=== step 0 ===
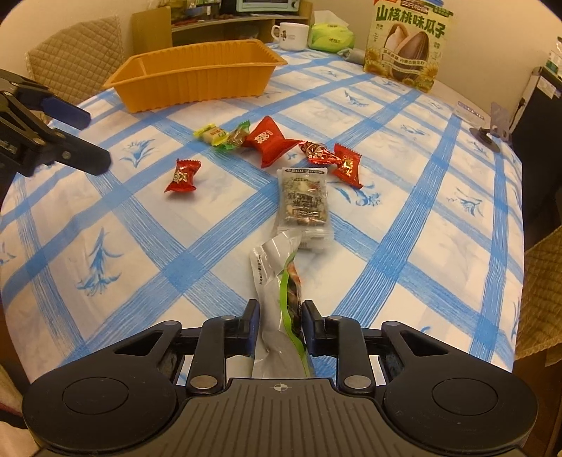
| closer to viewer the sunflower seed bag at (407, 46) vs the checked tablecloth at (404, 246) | checked tablecloth |
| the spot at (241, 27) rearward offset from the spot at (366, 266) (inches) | 34.3 |
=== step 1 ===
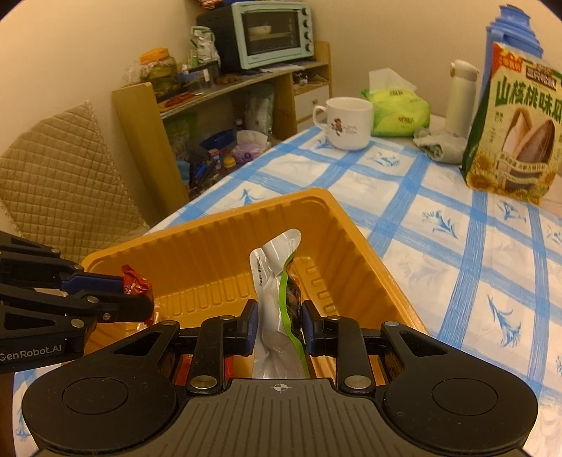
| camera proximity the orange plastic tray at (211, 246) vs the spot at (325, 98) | orange plastic tray at (211, 246) |
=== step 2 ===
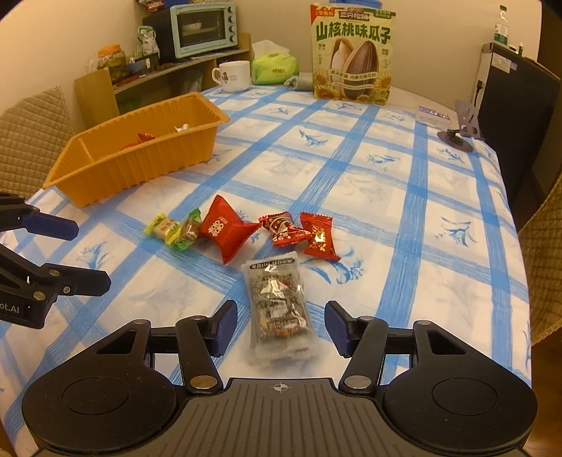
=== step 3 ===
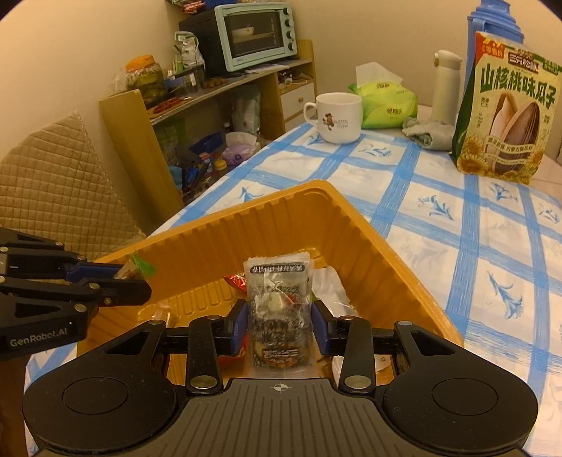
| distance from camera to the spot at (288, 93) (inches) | 40.1 |
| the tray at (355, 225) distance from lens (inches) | 8.5 |
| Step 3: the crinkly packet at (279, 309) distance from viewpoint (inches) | 5.3 |
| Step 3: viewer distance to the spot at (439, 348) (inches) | 2.7 |
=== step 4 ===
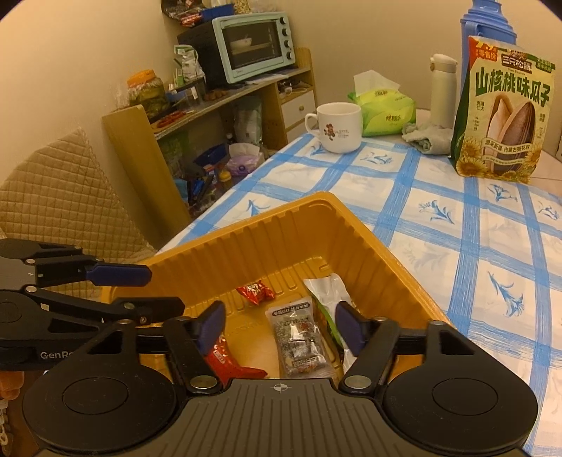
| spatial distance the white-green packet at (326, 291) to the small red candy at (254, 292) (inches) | 2.7 |
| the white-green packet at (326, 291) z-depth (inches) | 9.3 |
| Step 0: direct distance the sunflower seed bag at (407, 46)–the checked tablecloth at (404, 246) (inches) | 21.8 |
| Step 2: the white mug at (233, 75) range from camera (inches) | 22.8 |
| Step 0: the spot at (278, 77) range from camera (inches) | 17.0 |
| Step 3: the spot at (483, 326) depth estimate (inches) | 7.4 |
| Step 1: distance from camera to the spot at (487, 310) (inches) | 8.0 |
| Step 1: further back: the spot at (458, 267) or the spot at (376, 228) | spot at (376, 228) |
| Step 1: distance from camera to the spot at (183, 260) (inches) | 9.8 |
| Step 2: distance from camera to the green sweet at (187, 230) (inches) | 9.1 |
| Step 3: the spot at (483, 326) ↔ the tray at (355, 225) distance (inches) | 6.6 |
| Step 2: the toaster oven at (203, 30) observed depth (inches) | 38.8 |
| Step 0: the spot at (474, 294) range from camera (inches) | 7.6 |
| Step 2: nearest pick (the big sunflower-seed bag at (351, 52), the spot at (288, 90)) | big sunflower-seed bag at (351, 52) |
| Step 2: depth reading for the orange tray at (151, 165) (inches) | 12.2 |
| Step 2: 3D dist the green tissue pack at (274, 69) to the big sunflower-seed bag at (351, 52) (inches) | 10.2 |
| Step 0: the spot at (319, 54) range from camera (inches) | 23.7 |
